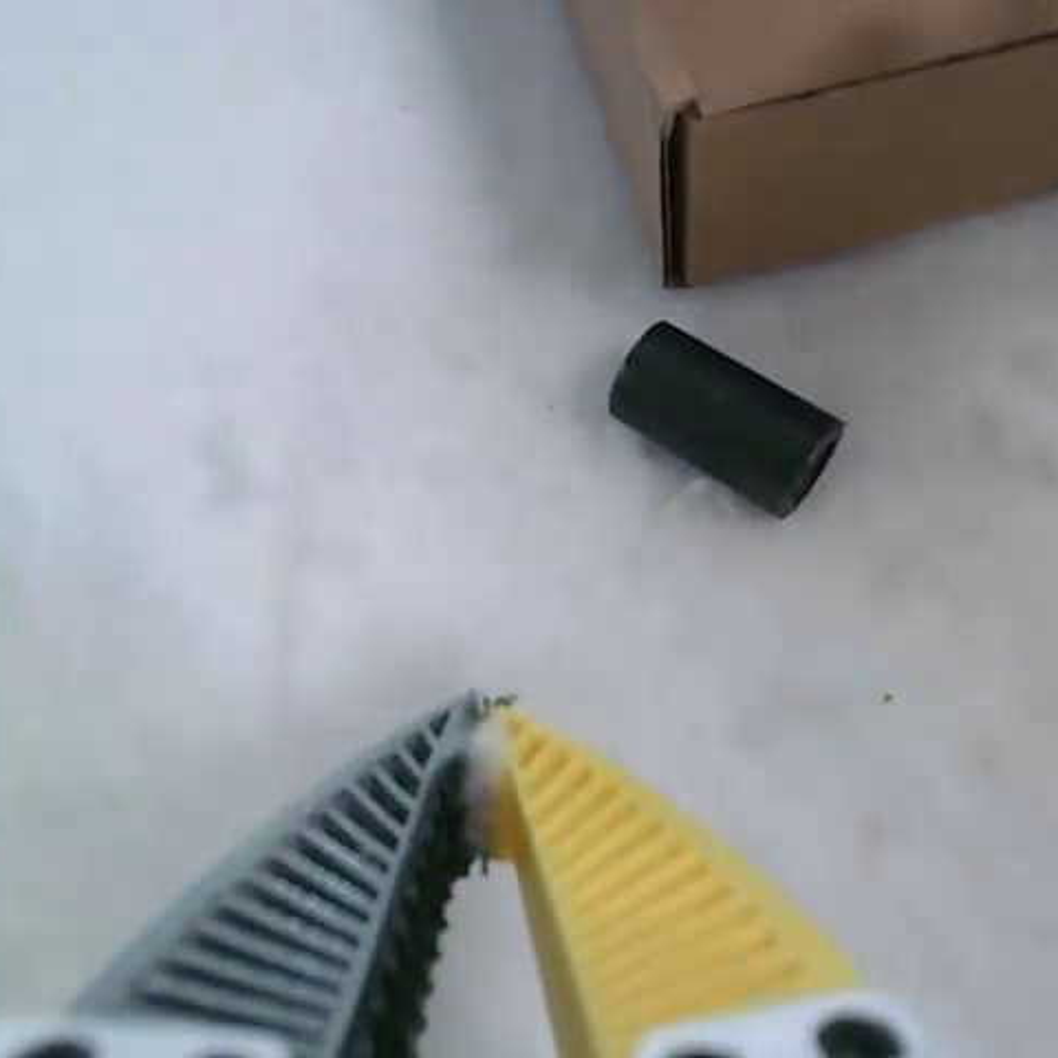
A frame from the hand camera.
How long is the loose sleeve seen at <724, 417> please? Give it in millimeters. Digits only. 38
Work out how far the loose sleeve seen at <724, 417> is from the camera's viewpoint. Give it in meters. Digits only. 0.163
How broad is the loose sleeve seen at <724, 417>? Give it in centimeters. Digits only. 1.9
